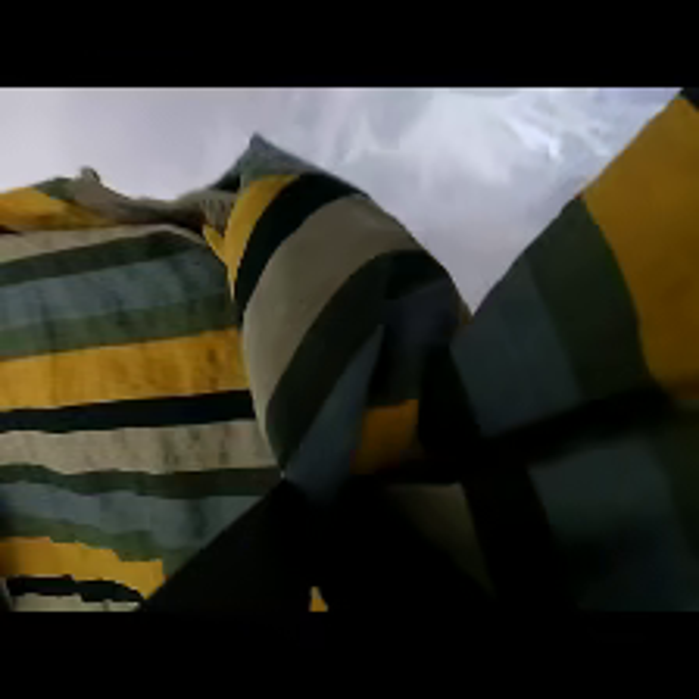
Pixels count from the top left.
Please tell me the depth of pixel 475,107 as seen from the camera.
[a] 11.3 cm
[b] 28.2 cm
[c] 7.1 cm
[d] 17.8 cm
[b] 28.2 cm

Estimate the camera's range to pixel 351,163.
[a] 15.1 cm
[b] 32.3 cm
[b] 32.3 cm

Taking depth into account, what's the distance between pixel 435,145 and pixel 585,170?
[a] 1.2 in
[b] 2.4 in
[b] 2.4 in

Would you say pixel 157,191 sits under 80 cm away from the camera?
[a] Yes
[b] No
[a] Yes

